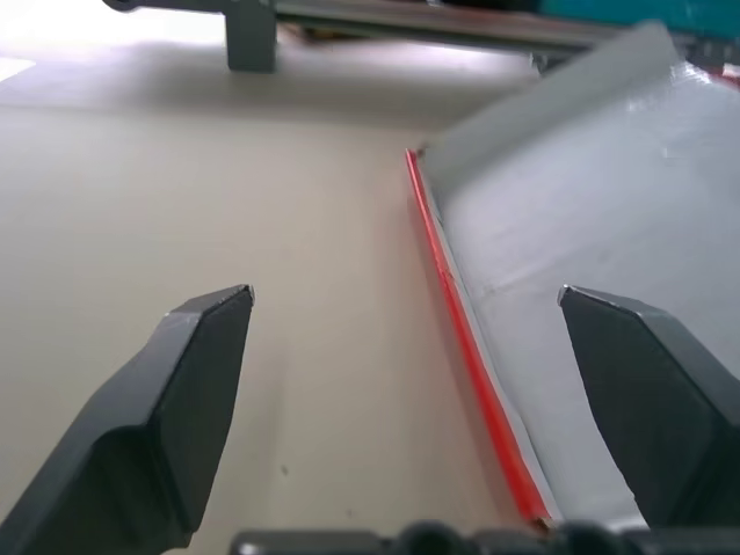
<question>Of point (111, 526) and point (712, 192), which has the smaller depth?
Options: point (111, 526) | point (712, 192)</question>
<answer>point (111, 526)</answer>
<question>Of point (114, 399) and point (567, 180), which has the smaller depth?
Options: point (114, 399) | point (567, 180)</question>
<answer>point (114, 399)</answer>
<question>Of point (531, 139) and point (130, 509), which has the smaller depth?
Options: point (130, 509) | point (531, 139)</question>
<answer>point (130, 509)</answer>
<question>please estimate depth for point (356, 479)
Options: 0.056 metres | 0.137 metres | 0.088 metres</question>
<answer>0.137 metres</answer>
